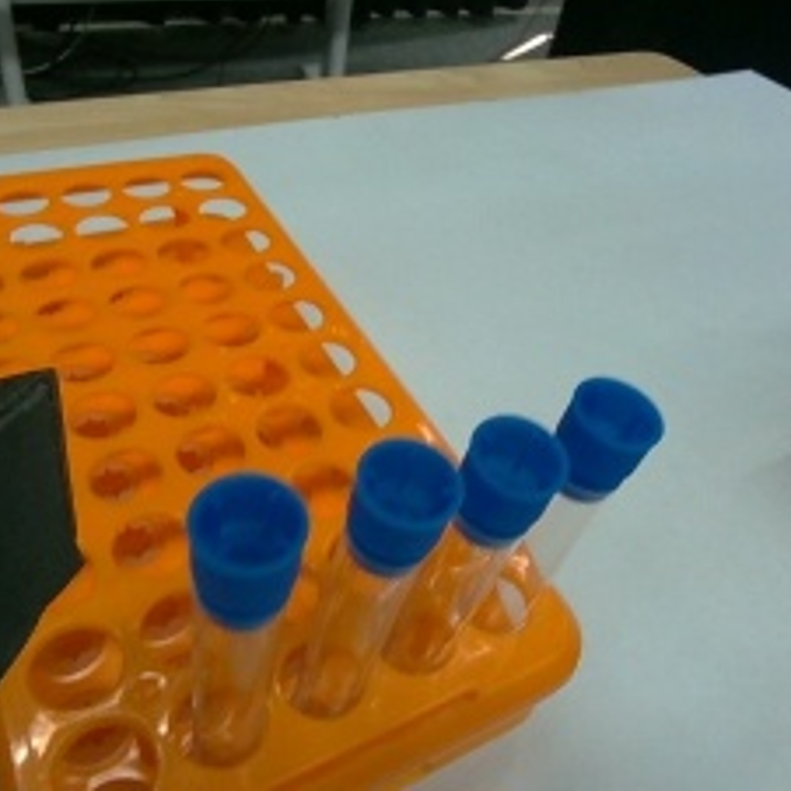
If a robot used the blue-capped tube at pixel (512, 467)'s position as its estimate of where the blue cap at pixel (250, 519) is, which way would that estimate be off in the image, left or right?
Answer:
right
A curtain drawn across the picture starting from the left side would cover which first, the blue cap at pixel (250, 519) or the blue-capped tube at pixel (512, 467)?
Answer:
the blue cap
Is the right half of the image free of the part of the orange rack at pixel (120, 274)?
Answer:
yes
